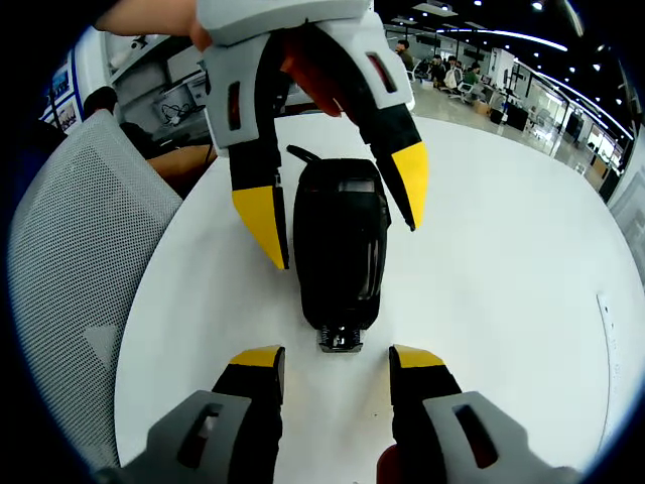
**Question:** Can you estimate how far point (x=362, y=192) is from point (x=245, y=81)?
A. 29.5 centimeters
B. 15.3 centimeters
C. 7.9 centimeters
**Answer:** C. 7.9 centimeters

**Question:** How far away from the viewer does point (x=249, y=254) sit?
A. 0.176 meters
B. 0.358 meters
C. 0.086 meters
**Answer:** A. 0.176 meters

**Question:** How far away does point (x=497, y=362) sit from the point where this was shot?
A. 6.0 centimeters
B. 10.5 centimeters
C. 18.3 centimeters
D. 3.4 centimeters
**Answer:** B. 10.5 centimeters

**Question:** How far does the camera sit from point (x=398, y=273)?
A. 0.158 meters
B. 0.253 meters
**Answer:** A. 0.158 meters

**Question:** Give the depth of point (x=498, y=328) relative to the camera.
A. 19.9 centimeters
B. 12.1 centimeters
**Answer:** B. 12.1 centimeters

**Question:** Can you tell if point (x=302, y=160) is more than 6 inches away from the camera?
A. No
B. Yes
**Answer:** B. Yes

